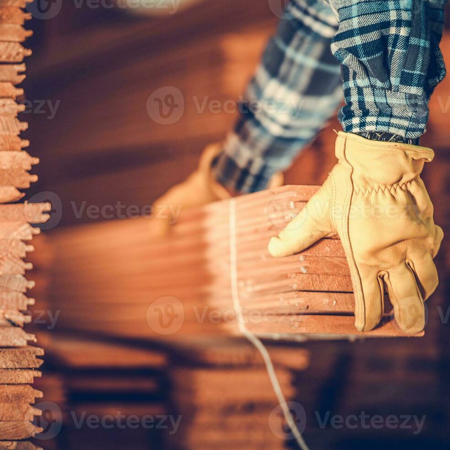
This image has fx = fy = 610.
> Would you say the spot at (323,73) or the glove cuff at (380,160) is farther from the camera?
A. the glove cuff at (380,160)
B. the spot at (323,73)
B. the spot at (323,73)
> Is the separation between the glove finger at (405,299) and the camera under 300 mm?
A. No
B. Yes
A. No
> Estimate the distance between the camera and the yellow leather work glove at (376,227).
A. 818 mm
B. 291 mm
C. 410 mm
D. 580 mm
D. 580 mm
> Depth estimate for the spot at (373,265), please.
A. 1092 mm
B. 600 mm
B. 600 mm
> What's the distance to the spot at (405,84) from the camera position?
A. 281 mm
B. 135 mm
C. 587 mm
C. 587 mm
> Give me the direct distance from the yellow leather work glove at (376,227) to the spot at (323,73).
A. 334 mm
B. 215 mm
A. 334 mm
> Let me know the depth of the spot at (385,40).
A. 589 mm
B. 340 mm
A. 589 mm
